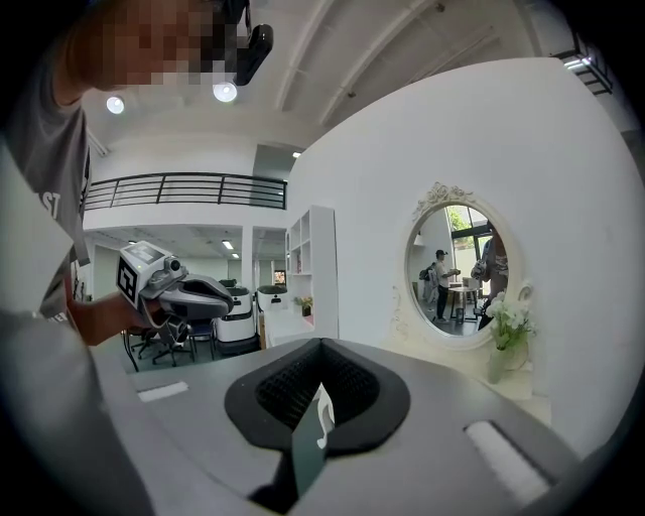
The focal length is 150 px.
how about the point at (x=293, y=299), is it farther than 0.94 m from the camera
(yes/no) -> Yes.
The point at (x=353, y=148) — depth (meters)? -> 1.19 m.
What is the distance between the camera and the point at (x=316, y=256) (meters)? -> Maybe 1.36 m.
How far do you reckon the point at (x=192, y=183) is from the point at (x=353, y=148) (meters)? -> roughly 3.81 m
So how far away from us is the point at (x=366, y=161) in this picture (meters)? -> Close to 1.04 m.
